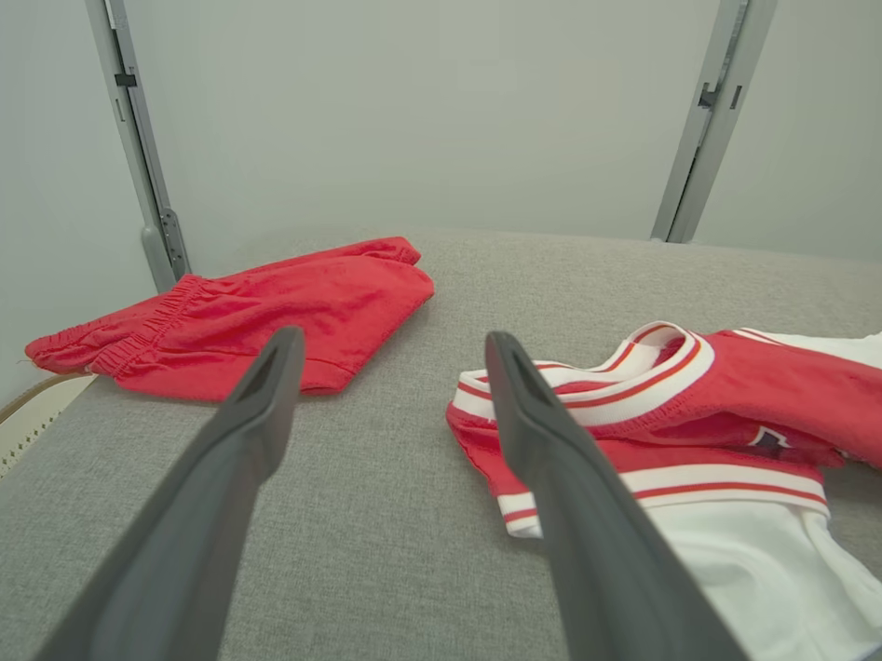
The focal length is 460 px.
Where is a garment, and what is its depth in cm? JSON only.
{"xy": [175, 345], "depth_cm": 30.5}
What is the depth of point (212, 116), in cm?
84.5
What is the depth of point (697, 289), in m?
0.382
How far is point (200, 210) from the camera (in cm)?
95.5
